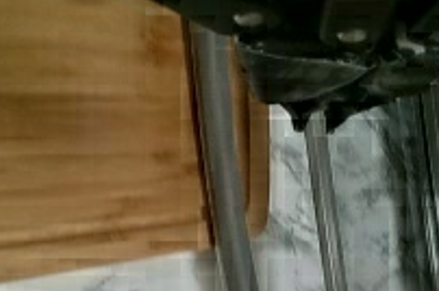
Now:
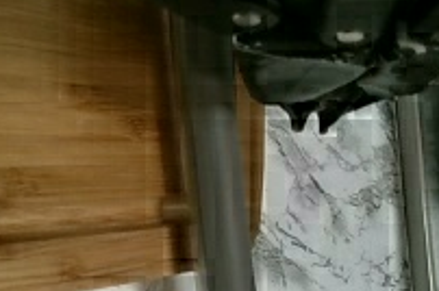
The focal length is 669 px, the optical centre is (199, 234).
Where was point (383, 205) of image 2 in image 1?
[381, 199]
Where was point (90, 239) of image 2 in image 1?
[164, 229]
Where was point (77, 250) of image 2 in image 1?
[158, 235]
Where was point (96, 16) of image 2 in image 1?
[165, 114]
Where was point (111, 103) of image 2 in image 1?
[174, 158]
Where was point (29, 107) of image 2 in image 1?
[132, 166]
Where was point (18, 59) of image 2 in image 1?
[126, 143]
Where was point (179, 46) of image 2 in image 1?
[210, 124]
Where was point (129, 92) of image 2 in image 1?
[184, 150]
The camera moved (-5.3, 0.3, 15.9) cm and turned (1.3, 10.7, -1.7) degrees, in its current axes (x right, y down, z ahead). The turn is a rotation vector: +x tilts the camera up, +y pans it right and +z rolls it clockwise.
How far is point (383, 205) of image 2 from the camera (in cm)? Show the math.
In image 1: (381, 199)
Lens distortion: small
With the camera's turn undone = (381, 199) rotated by (-1.3, -10.7, 1.7) degrees = (252, 219)
Parallax in x = 252 - 383 = -131 px
Pixels from centre = 252 - 199 = 53 px
Depth = (focal length × move right - pixels from centre × move ahead) / parallax = (669 × (-5.3) - 53 × 15.9) / (-131) = (-3545.7 - 842.7) / (-131) = -4388.4 / (-131) = 33.5 cm
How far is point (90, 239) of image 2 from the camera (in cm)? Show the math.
In image 1: (164, 229)
Lens distortion: small
With the camera's turn undone = (164, 229) rotated by (-1.3, -10.7, 1.7) degrees = (36, 241)
Parallax in x = 36 - 90 = -54 px
Pixels from centre = 36 - 199 = -163 px
Depth = (focal length × move right - pixels from centre × move ahead) / parallax = (669 × (-5.3) - (-163) × 15.9) / (-54) = (-3545.7 - (-2591.7)) / (-54) = -954 / (-54) = 17.7 cm
